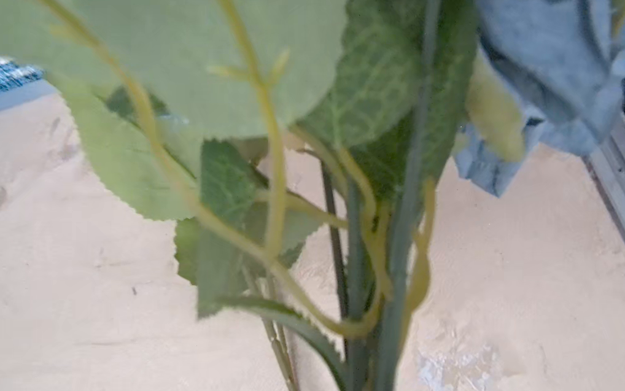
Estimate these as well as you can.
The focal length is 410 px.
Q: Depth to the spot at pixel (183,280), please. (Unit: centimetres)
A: 25.6 centimetres
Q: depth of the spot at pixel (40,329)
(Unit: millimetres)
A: 266 millimetres
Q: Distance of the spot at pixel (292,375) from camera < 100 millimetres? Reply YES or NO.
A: NO
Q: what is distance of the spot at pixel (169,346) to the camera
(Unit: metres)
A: 0.244 metres
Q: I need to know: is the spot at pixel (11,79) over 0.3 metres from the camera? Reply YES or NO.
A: YES
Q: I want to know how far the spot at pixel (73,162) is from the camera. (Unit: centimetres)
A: 30.7 centimetres
